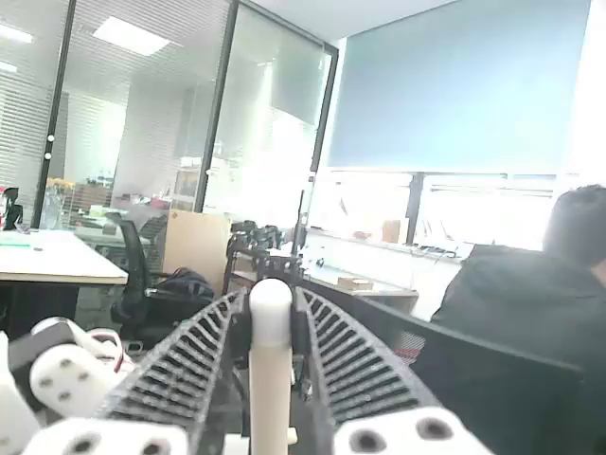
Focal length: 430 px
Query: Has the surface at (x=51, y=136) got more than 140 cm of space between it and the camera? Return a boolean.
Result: true
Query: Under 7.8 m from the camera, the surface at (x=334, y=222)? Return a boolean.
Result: true
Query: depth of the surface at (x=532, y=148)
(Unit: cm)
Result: 216.3 cm
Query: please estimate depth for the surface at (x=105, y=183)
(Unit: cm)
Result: 264.4 cm
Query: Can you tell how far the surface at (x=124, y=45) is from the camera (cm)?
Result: 264.3 cm
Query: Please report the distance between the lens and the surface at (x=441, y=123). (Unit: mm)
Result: 2567 mm
